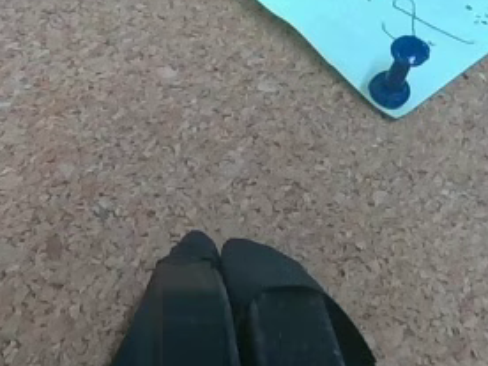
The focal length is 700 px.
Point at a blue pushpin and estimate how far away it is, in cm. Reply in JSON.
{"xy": [388, 89], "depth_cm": 13.2}
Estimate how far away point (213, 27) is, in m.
0.140
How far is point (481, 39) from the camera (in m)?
0.146
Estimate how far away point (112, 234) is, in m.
0.109
